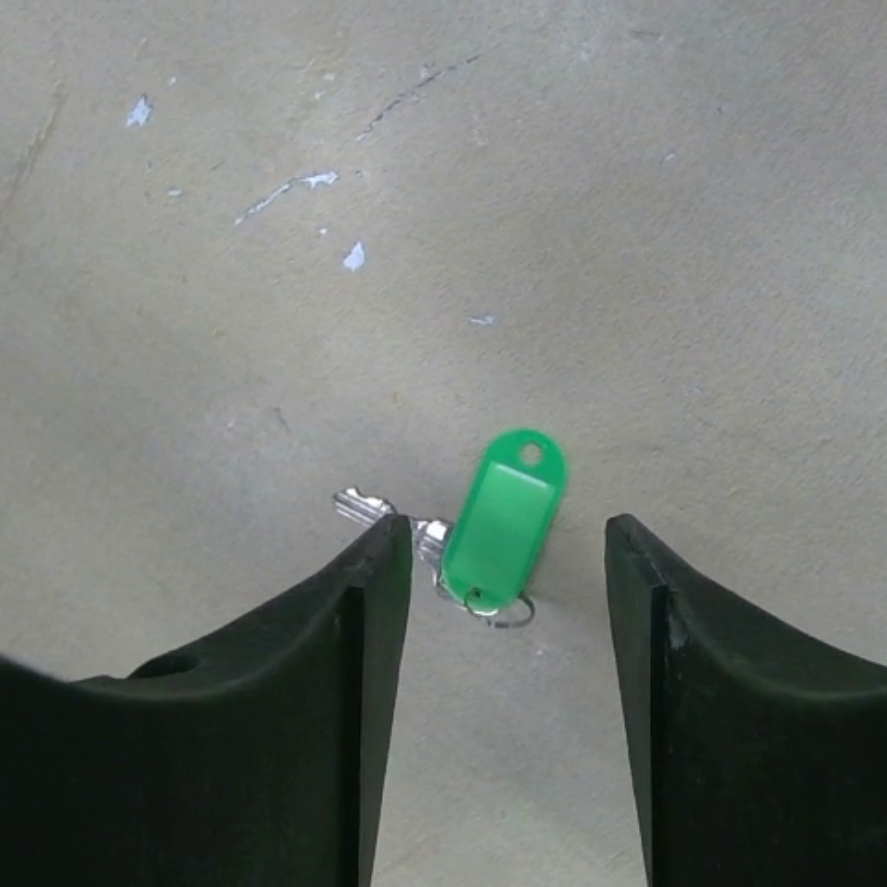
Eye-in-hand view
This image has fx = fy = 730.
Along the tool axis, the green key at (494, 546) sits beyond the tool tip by 0.7 in.
